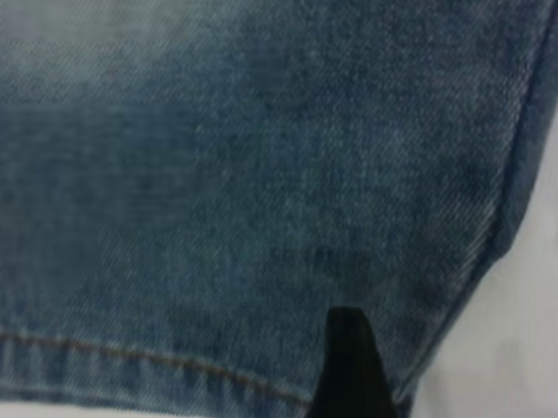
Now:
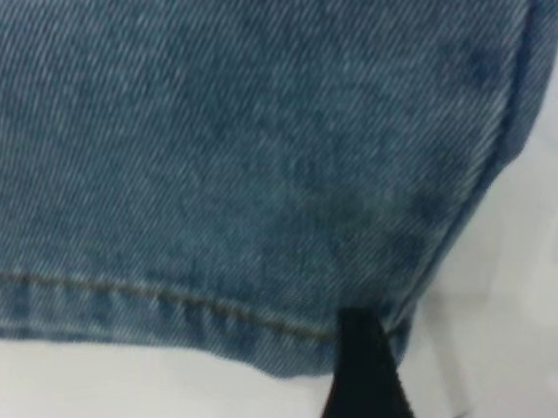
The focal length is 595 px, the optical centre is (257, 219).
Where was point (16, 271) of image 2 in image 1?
[57, 337]
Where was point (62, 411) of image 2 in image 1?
out of view
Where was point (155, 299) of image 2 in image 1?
[180, 369]
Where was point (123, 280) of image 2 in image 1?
[153, 349]
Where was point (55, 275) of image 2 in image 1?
[93, 342]
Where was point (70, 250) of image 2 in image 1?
[109, 319]
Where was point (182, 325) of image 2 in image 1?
[203, 395]
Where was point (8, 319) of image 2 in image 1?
[44, 383]
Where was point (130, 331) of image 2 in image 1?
[157, 396]
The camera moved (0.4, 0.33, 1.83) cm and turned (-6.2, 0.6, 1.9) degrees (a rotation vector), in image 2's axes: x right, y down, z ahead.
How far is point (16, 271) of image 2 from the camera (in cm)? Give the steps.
Same point in image 1: (57, 337)
Lens distortion: small
With the camera's turn undone = (57, 337) rotated by (6.2, -0.6, -1.9) degrees = (56, 278)
Parallax in x = 56 - 16 = 40 px
Pixels from centre = 56 - 257 = -201 px
Depth = (focal length × move right - pixels from centre × move ahead) / parallax = (595 × 0.4 - (-201) × 1.83) / 40 = (238 - (-367.83)) / 40 = 605.83 / 40 = 15.1 cm
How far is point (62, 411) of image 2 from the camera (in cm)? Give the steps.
Same point in image 1: out of view, so can't triangulate
Depth by eye ≈ 16.1 cm
